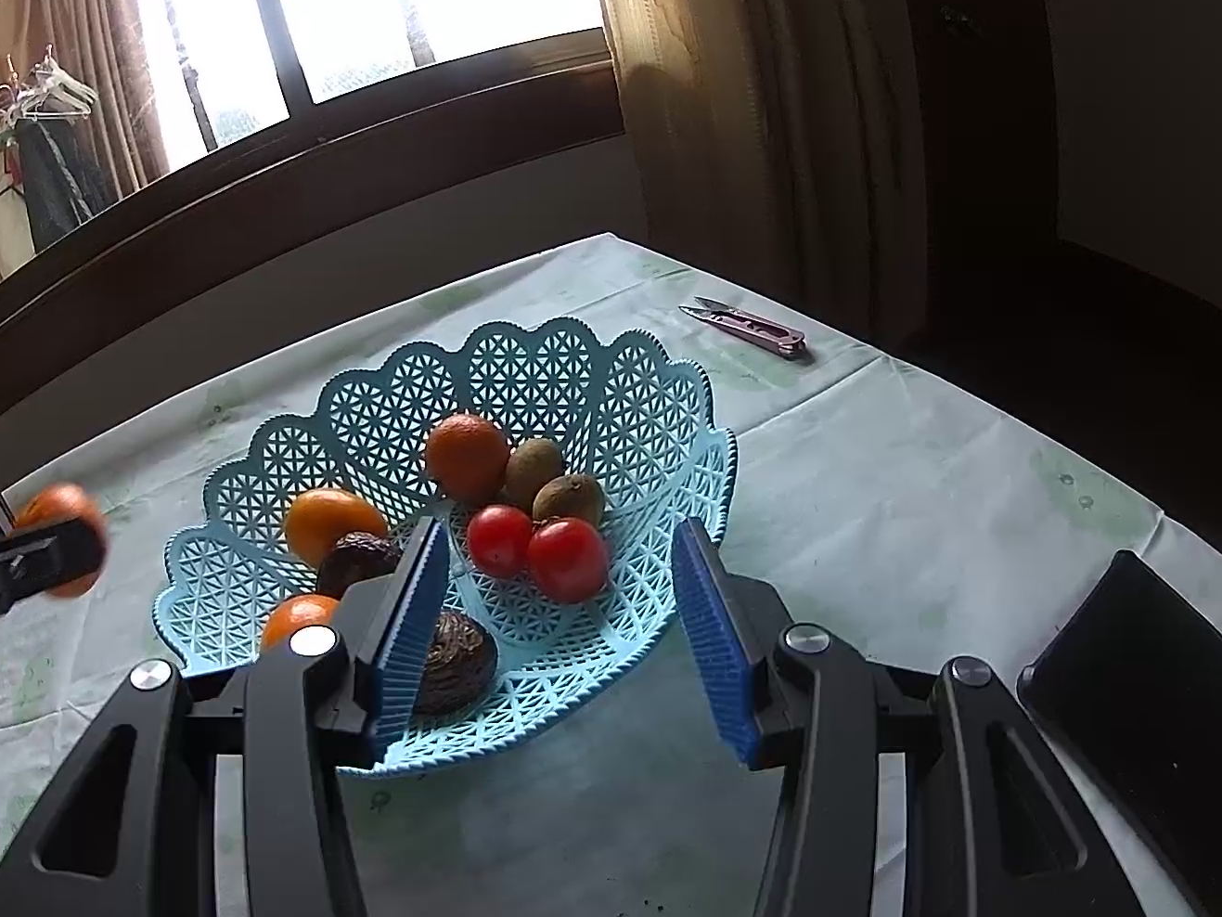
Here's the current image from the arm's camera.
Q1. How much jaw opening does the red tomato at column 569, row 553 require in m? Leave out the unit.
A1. 0.026

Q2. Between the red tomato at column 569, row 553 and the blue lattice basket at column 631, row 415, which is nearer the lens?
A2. red tomato

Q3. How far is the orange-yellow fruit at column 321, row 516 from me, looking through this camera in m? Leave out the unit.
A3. 0.211

